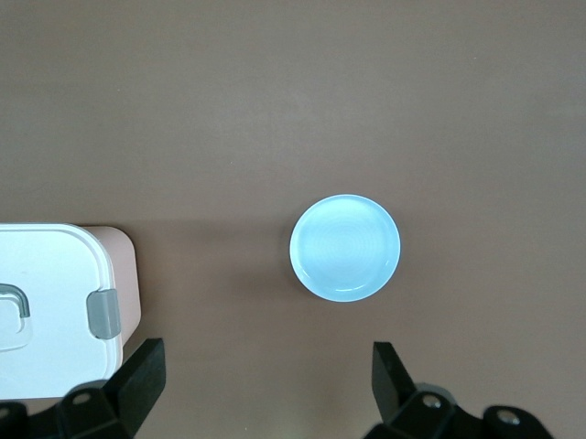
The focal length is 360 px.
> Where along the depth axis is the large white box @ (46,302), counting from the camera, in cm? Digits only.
45.1
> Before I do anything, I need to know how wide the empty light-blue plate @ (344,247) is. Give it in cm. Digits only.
18.5
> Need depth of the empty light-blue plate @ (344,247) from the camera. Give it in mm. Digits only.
602
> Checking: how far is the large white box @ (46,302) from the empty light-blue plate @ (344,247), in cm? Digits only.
43.5
